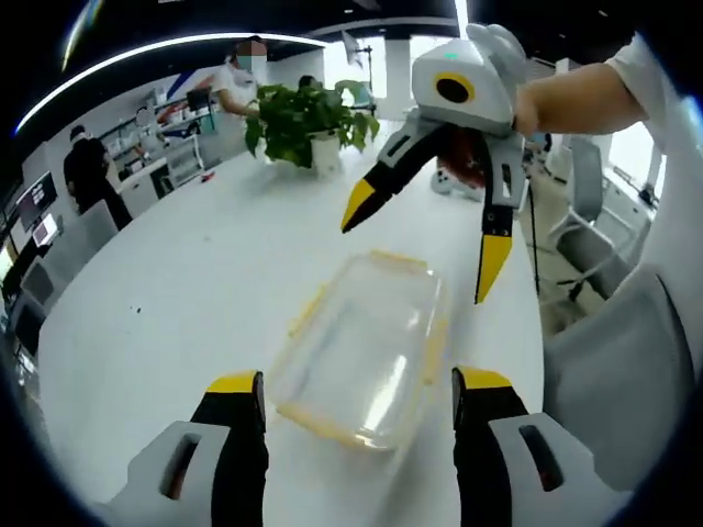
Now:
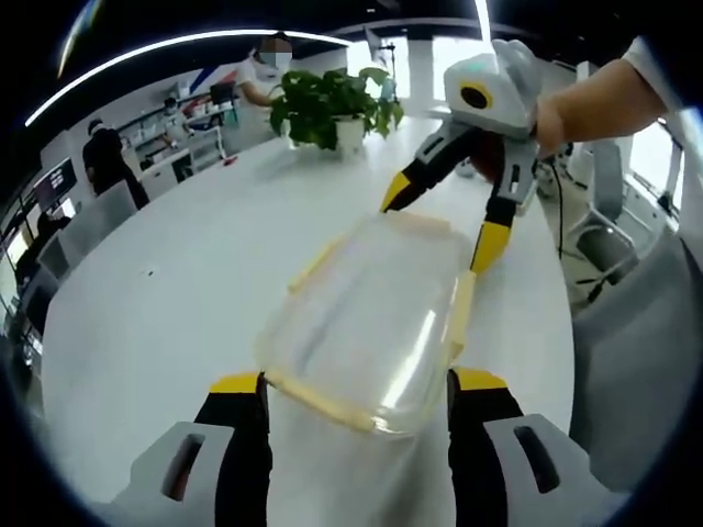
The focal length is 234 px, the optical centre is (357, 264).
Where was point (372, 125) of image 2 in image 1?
[349, 140]
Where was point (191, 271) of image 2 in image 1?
[181, 304]
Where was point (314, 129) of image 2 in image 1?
[290, 147]
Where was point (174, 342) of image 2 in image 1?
[175, 376]
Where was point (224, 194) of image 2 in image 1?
[204, 216]
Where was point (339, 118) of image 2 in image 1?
[315, 134]
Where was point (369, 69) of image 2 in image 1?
[345, 81]
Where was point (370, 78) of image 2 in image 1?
[346, 89]
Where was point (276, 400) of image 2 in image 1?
[276, 426]
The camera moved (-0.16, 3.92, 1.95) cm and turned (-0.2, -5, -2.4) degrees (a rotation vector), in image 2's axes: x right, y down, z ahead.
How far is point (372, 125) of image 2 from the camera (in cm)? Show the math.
Same point in image 1: (349, 140)
Lens distortion: too large to triangulate
Depth by eye ≈ 61.3 cm
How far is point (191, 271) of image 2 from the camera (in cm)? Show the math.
Same point in image 1: (181, 304)
Lens distortion: too large to triangulate
Depth by eye ≈ 28.8 cm
